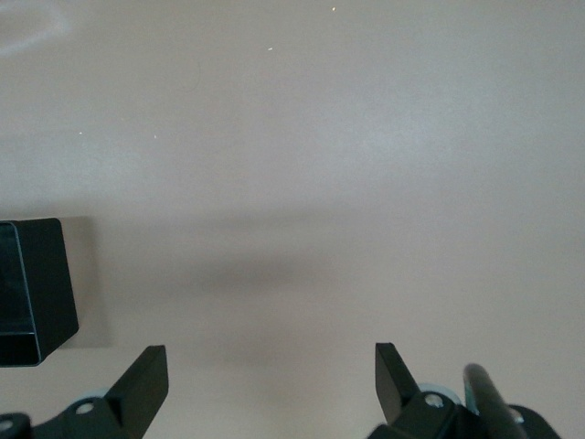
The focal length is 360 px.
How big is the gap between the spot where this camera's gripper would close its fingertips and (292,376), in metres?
0.524

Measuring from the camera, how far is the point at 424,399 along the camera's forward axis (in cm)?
10.6

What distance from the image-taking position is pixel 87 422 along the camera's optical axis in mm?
97

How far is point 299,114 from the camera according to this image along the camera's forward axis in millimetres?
570

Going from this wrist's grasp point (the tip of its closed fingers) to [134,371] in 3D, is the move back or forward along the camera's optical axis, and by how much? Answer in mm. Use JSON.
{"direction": "back", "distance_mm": 38}

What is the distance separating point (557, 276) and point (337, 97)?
1.487 feet

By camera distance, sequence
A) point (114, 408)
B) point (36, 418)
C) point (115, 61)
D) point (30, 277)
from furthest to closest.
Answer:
point (36, 418)
point (115, 61)
point (30, 277)
point (114, 408)

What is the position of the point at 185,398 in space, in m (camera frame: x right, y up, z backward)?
(-0.210, -0.339, -0.671)

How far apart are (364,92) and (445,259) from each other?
299 millimetres

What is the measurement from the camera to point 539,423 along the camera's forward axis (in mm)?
92

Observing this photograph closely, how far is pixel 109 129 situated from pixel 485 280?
685 mm

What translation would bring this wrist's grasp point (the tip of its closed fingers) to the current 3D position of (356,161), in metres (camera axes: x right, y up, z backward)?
(0.111, 0.156, -0.407)

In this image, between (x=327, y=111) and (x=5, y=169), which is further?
(x=5, y=169)

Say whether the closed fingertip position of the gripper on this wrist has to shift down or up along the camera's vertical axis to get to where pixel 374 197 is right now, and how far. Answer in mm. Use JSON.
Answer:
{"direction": "up", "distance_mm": 98}

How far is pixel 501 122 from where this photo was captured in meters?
0.537

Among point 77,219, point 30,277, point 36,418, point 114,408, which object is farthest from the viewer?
point 36,418

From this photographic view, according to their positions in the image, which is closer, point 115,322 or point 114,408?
point 114,408

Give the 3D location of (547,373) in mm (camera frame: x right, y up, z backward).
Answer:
(422, -255, -586)

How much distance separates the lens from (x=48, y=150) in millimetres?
627

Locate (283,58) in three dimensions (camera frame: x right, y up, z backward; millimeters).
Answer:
(-17, 259, -560)

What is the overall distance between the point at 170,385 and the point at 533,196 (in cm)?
71.4

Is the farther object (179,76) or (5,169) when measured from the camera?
(5,169)

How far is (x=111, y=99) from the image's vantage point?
0.601m

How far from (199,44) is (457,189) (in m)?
0.476

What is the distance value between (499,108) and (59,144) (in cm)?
73.7

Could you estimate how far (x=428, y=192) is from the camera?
565mm

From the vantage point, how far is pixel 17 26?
23.67 inches
